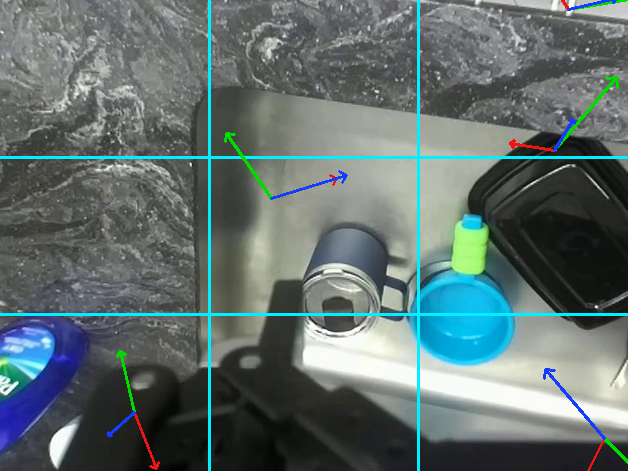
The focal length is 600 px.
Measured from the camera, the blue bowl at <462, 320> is 716 millimeters away.
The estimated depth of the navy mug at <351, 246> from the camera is 660 millimeters.
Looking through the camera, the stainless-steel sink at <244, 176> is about 701 millimeters away.
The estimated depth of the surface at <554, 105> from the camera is 454 millimeters.
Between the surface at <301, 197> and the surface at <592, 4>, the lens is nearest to the surface at <592, 4>.
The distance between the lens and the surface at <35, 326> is 647 millimeters.
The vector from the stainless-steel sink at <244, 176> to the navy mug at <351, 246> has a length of 150 millimeters.
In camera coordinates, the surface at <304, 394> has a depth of 101 millimeters.
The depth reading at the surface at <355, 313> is 636 millimeters.
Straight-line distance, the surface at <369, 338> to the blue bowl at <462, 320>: 124 millimeters.
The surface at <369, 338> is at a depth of 772 millimeters.
